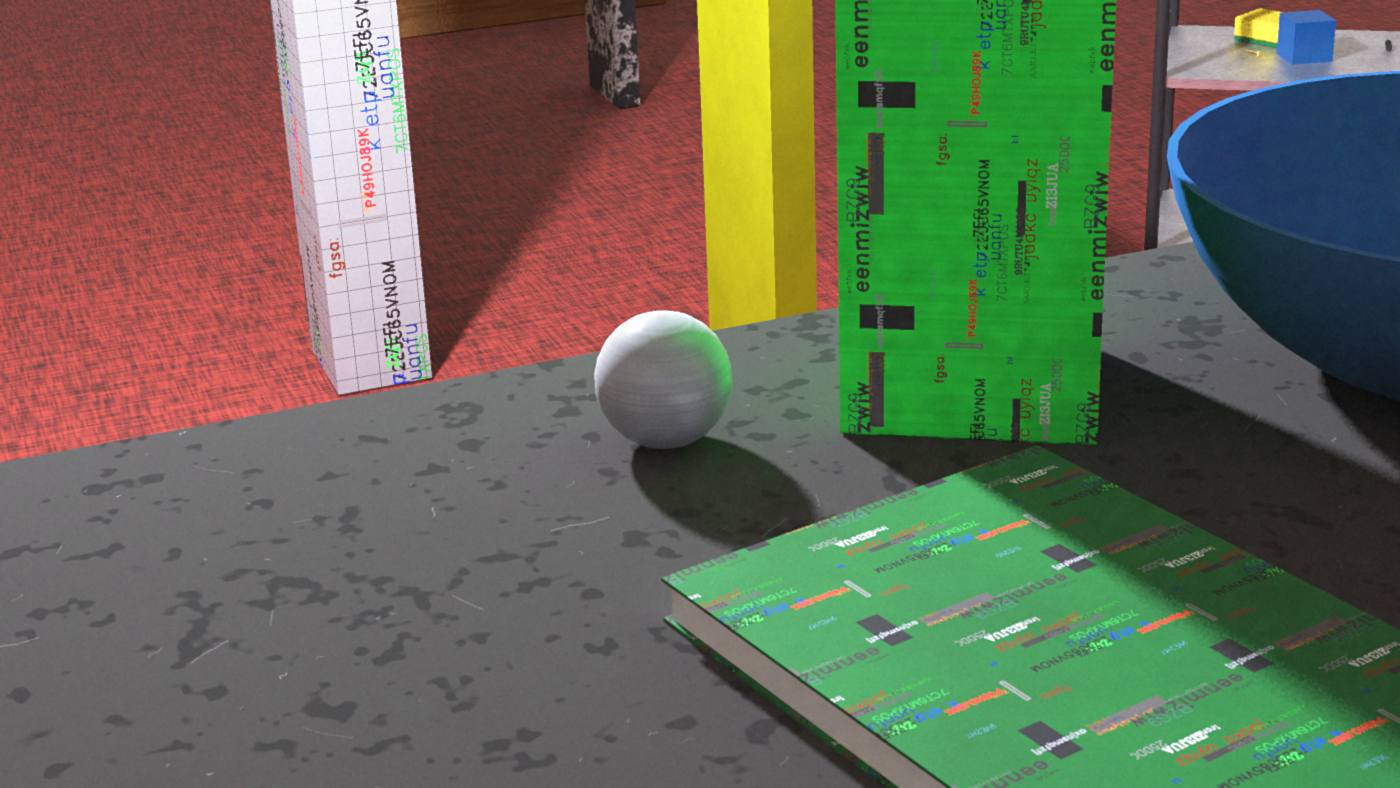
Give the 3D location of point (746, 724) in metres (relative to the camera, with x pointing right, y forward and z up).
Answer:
(0.011, 0.496, -0.076)

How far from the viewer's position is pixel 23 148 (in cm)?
328.8

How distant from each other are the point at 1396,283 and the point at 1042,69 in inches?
4.30

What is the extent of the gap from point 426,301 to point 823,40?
1.264m

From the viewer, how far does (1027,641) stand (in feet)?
1.643

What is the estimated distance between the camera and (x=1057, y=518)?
55.5 cm

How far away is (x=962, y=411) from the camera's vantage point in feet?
2.048

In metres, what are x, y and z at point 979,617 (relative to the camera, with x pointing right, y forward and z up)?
(0.066, 0.512, -0.053)

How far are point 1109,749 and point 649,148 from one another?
2.754m

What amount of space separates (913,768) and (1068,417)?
18.3 cm

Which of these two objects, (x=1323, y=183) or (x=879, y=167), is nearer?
(x=879, y=167)

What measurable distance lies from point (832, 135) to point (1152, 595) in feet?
8.914

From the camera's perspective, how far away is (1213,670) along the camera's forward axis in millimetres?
487

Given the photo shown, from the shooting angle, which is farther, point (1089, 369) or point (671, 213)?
point (671, 213)

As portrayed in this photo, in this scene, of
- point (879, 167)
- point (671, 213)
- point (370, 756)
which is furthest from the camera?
point (671, 213)

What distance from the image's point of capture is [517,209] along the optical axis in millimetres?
2950

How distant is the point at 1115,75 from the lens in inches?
135.01

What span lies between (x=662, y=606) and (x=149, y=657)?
0.417 feet

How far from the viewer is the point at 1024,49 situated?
57.7 centimetres

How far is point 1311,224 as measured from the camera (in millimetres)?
715

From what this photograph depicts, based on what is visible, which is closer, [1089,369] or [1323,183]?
[1089,369]

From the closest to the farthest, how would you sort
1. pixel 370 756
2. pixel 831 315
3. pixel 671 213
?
pixel 370 756 → pixel 831 315 → pixel 671 213

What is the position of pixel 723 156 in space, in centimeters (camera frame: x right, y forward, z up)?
(2.3, 215.7, 23.6)
